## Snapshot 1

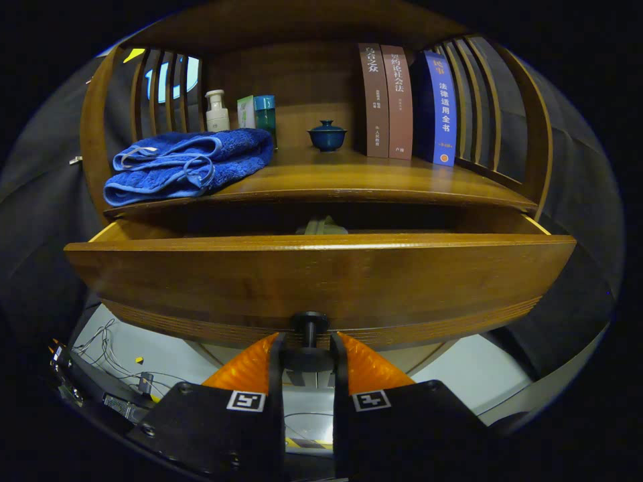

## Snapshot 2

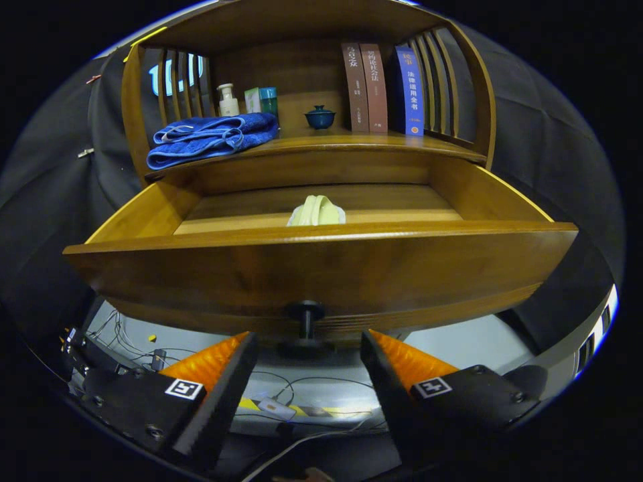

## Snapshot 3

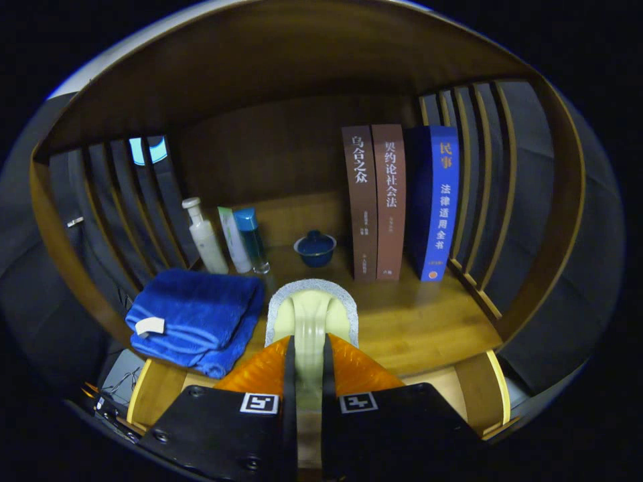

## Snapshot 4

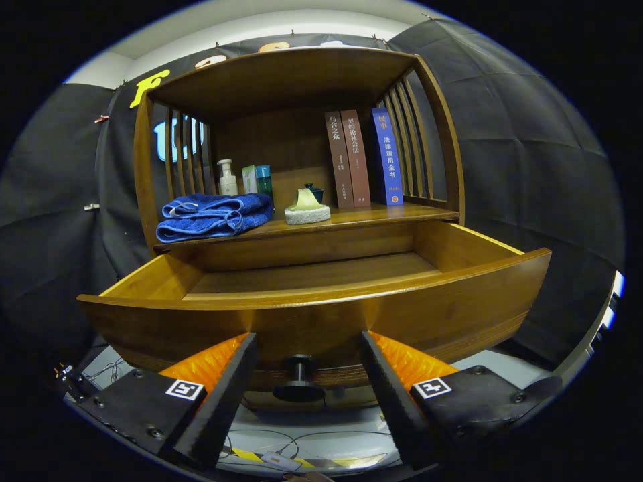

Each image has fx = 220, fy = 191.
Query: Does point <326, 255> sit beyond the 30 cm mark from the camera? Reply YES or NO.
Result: YES.
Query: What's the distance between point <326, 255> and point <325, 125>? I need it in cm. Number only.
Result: 45.6
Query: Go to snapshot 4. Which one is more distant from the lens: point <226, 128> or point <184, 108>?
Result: point <226, 128>
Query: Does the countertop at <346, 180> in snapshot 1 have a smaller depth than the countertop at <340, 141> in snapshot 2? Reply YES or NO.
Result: YES.
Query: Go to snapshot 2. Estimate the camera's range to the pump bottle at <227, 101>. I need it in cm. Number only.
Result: 36.3
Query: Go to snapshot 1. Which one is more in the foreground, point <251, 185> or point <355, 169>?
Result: point <251, 185>
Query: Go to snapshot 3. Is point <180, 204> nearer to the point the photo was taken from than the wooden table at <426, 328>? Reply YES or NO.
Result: NO.
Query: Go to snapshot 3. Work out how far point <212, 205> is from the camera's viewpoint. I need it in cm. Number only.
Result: 45.2
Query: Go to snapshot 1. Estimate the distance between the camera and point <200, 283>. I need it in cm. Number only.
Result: 12.2
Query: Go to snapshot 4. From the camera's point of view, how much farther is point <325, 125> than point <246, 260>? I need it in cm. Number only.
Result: 14.3
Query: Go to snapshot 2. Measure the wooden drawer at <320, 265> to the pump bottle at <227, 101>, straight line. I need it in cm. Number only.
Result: 50.4
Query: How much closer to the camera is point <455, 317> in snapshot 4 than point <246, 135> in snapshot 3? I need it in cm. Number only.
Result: 24.4
